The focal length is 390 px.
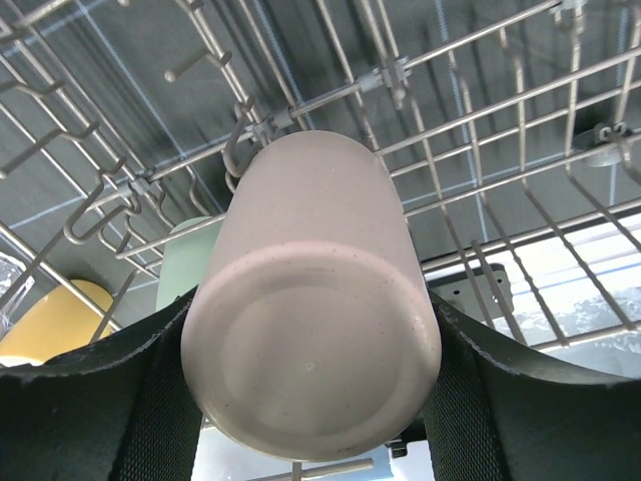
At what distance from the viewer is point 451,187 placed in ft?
1.053

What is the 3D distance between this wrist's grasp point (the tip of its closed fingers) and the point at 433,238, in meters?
0.232

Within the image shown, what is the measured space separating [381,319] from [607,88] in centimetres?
28.2

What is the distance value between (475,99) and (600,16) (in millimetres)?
83

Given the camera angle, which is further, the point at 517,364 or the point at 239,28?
the point at 239,28

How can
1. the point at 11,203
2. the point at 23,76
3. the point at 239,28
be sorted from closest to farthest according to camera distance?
the point at 239,28
the point at 23,76
the point at 11,203

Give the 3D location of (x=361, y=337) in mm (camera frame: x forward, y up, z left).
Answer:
(94, -23, -9)

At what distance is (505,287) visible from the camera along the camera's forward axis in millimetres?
380

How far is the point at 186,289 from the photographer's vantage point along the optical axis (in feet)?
0.791

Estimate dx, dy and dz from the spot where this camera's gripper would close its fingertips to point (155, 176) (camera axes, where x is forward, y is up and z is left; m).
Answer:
(0.123, 0.062, 0.113)

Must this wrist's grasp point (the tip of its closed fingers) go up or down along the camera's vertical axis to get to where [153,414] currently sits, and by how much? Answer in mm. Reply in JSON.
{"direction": "down", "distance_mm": 21}

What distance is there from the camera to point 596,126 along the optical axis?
26.2cm

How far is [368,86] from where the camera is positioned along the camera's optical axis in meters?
0.232

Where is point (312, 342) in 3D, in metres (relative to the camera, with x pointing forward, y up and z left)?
(0.095, -0.025, 0.002)

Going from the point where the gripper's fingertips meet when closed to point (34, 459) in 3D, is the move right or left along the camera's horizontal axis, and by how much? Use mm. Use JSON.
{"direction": "left", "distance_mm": 39}

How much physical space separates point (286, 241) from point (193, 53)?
0.222 m

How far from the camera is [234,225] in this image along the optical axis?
11.5cm

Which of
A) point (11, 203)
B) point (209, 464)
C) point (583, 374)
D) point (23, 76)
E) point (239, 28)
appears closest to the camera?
point (583, 374)

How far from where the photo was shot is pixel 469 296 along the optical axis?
0.391m

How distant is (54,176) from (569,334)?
1.723 ft

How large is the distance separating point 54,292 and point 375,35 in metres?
0.375

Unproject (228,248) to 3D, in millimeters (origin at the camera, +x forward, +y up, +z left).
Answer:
(105, -2, 25)

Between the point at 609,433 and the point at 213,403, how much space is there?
0.086 metres

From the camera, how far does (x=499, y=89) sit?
27.1 centimetres

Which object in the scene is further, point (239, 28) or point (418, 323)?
point (239, 28)

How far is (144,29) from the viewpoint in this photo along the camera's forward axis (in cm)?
25.3

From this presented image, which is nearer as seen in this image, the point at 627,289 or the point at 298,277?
the point at 298,277
